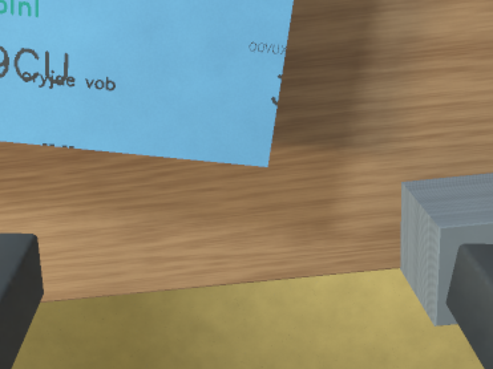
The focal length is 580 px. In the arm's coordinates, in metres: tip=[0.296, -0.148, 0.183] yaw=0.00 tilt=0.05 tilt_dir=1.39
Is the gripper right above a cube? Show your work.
Cube: pixel (475, 221)
Going straight down, the gripper lands at: (229, 138)
Error right in the picture ≈ 0.093 m
Error up in the picture ≈ -0.025 m
Picture right, in the arm's axes = (cos(yaw), sin(yaw)) = (cos(0.00), sin(0.00)) = (1.000, 0.000)
Picture up, in the arm's axes = (-sin(yaw), cos(yaw)) = (0.000, 1.000)
Move = error right * picture right + error up * picture up = 0.093 * (1.000, 0.000) + (-0.025) * (0.000, 1.000) = (0.093, -0.025) m
Goal = tip + move = (0.296, -0.148) + (0.093, -0.025) = (0.389, -0.173) m
Distance to move = sqrt(0.093^2 + (-0.025)^2) = 0.096 m
Lined up (within 0.02 m)? 0.096 >= 0.02, so no
